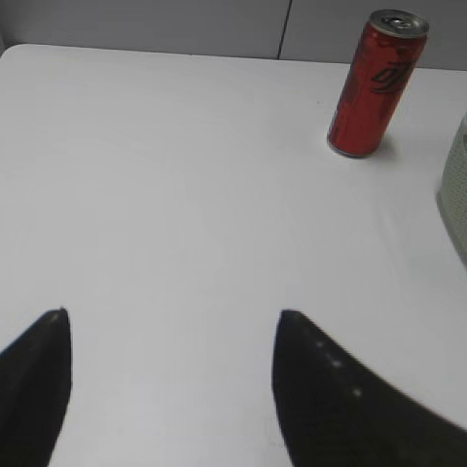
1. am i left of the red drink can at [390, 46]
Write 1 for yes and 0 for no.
1
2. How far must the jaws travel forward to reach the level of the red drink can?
About 363 millimetres along the axis.
